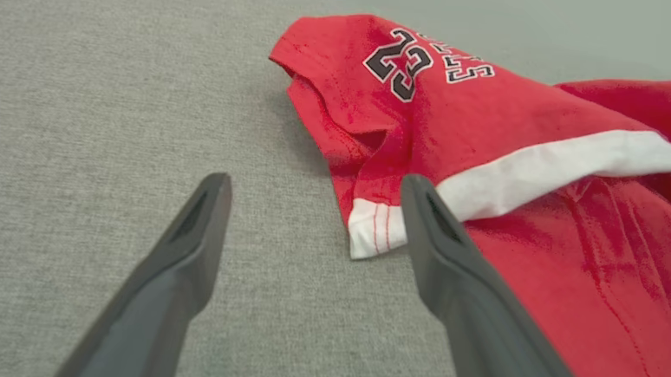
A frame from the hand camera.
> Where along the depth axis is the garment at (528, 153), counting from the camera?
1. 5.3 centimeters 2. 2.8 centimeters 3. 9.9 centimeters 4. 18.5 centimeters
4.
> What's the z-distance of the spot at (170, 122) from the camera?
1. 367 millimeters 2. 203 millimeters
2.
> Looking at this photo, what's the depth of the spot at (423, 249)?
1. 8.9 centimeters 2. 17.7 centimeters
1.
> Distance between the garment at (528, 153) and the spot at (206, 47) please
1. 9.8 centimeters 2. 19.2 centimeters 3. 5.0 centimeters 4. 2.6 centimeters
2.
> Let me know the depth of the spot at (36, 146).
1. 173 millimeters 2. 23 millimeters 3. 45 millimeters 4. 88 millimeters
1.
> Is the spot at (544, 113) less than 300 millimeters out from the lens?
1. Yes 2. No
1.
